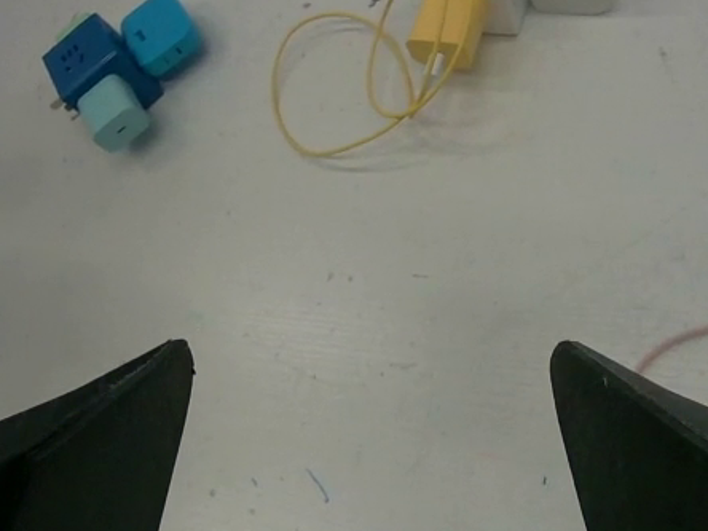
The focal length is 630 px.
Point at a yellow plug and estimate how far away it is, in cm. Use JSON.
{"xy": [461, 32], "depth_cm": 38.3}
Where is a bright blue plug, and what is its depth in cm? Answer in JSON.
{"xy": [163, 39], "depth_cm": 49.3}
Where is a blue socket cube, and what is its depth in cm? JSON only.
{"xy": [93, 55], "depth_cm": 48.0}
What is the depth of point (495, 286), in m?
0.383
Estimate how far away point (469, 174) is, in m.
0.410
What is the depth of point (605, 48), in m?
0.404
